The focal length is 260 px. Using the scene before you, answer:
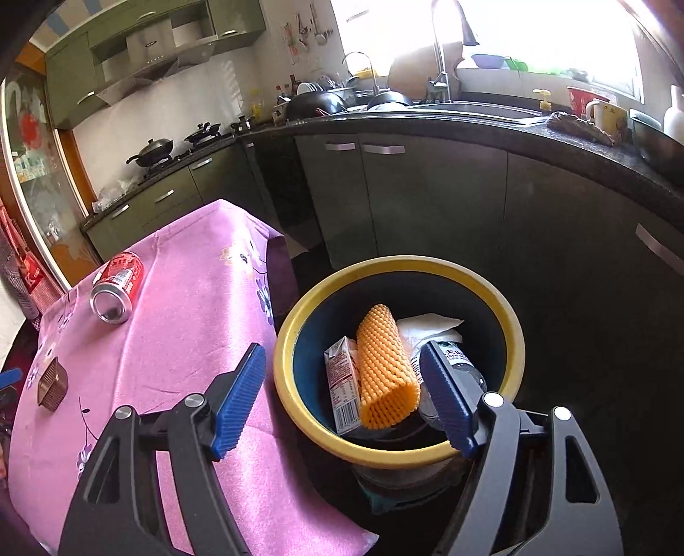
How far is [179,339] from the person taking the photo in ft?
0.709

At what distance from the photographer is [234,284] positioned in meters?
0.265

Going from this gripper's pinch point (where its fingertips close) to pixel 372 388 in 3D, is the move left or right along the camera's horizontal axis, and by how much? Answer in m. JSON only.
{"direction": "right", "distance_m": 0.027}

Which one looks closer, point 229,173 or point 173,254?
point 173,254

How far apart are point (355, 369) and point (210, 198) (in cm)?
172.0

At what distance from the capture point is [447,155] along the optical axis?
431mm

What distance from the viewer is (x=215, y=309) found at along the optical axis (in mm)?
238

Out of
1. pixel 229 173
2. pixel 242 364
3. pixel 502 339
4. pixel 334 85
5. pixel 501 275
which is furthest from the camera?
pixel 229 173

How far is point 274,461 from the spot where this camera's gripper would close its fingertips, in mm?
101

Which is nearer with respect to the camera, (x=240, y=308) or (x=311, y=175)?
(x=240, y=308)

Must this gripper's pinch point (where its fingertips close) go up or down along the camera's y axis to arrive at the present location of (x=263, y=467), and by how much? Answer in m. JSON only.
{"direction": "down", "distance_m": 0.080}

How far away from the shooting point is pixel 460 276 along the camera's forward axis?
0.892 ft

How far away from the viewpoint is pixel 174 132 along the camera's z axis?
155.4 centimetres

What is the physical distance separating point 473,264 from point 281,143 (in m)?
0.923

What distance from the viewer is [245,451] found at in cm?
13.0

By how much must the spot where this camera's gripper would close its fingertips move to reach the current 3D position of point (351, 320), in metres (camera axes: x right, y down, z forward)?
(0.014, 0.012, 0.201)

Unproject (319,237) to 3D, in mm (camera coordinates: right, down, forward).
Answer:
(-93, -210, 1225)

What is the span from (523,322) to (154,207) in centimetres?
194.8

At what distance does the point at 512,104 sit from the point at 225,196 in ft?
5.648

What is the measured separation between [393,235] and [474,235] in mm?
278

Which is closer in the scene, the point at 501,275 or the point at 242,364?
the point at 242,364

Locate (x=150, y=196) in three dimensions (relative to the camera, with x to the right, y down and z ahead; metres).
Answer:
(-1.238, -0.560, 1.329)

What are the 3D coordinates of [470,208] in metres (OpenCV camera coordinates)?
(0.256, -0.142, 0.454)

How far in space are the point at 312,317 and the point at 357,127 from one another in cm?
53.7

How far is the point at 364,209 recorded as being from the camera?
78.0 centimetres

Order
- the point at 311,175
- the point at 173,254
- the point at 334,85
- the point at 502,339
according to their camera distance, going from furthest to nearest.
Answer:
1. the point at 334,85
2. the point at 311,175
3. the point at 173,254
4. the point at 502,339

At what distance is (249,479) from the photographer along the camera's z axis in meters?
0.116
